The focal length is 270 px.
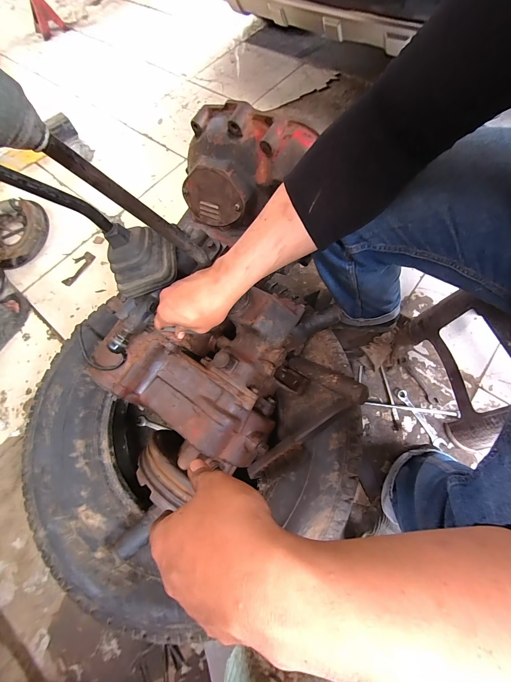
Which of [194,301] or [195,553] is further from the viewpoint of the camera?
[194,301]

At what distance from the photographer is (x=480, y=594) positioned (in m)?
0.123

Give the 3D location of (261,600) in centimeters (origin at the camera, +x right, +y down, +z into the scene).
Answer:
(0.3, 12.7, 13.2)

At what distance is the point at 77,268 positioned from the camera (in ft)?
3.038

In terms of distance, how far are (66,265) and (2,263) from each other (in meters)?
0.198

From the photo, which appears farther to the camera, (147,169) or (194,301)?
(147,169)

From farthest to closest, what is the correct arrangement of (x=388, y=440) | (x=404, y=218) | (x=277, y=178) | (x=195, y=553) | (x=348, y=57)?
(x=348, y=57)
(x=388, y=440)
(x=277, y=178)
(x=404, y=218)
(x=195, y=553)

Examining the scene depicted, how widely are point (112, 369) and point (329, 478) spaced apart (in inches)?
16.86

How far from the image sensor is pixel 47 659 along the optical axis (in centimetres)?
52.2

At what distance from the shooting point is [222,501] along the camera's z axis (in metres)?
0.177

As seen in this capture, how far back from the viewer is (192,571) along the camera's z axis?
0.160 metres

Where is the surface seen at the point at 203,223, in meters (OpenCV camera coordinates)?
(-0.106, -0.238, 0.547)

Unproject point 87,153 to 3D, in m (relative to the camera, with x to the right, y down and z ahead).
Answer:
(-0.687, -0.765, 1.102)

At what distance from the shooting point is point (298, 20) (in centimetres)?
69.4

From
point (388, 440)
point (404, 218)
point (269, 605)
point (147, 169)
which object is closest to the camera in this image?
point (269, 605)

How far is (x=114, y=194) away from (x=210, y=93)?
1527mm

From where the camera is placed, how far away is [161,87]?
131.2cm

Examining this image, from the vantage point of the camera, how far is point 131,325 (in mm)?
467

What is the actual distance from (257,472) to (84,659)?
1.637 feet

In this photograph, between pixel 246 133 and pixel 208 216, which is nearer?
pixel 246 133

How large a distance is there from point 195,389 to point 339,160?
1.273 feet

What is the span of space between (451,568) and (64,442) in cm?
61.5

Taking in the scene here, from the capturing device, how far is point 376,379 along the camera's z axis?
0.711 metres
